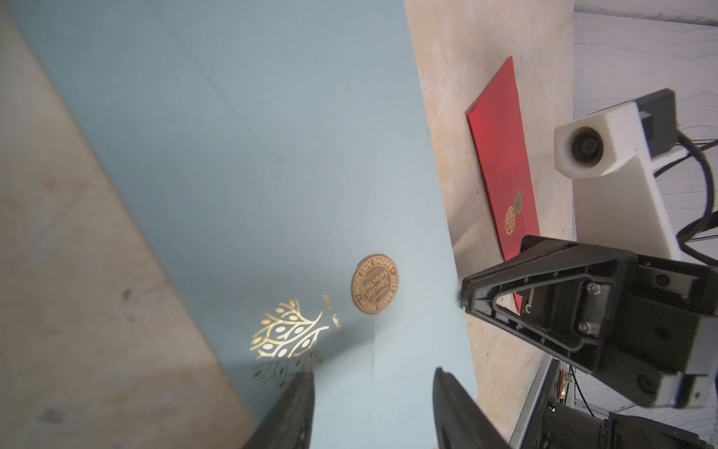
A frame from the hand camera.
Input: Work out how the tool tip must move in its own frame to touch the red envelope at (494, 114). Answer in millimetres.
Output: 102 to the right / 80 up / 159 forward
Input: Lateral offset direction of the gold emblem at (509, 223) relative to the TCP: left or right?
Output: right
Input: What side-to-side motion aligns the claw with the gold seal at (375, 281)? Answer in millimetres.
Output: 3 to the right
